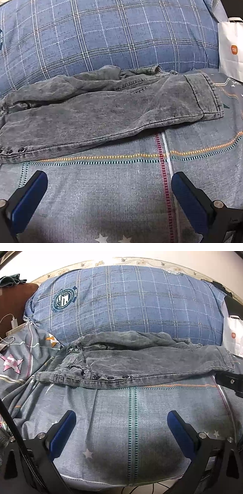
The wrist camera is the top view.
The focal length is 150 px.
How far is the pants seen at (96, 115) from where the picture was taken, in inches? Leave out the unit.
11.9
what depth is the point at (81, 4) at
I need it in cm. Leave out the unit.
39.2
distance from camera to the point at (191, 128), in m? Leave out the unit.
0.251
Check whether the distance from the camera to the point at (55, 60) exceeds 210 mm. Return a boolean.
true
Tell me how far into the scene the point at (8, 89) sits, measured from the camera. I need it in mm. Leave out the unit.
461
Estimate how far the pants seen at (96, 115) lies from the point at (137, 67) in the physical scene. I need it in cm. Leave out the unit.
28.3
